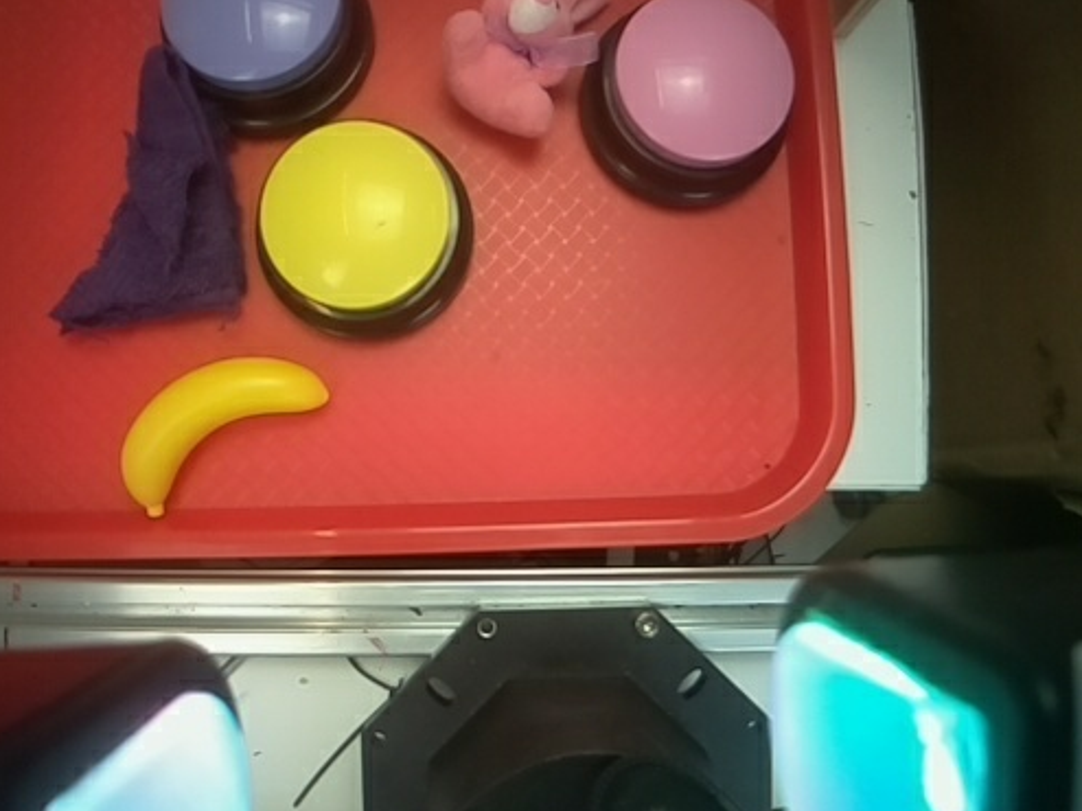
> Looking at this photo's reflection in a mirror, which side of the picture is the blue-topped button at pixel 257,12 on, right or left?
right
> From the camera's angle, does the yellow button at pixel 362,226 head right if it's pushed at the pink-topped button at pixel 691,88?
yes
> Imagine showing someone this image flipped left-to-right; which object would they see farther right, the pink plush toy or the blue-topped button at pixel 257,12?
the blue-topped button
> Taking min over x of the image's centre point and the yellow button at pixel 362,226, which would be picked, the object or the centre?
the object
